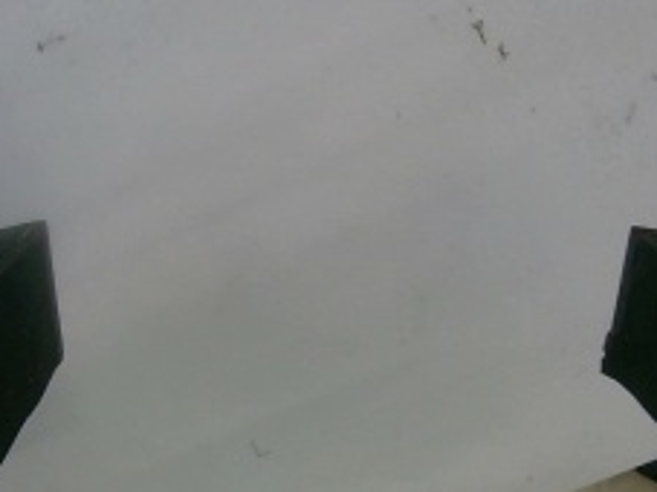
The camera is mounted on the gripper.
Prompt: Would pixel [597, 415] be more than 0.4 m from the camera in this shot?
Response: No.

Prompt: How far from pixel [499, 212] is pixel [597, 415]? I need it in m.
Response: The distance of pixel [597, 415] from pixel [499, 212] is about 0.081 m.

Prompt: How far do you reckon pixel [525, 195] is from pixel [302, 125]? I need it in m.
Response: The actual distance between pixel [525, 195] and pixel [302, 125] is close to 0.078 m.

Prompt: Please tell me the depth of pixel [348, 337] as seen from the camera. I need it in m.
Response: The z-distance from the camera to pixel [348, 337] is 0.224 m.

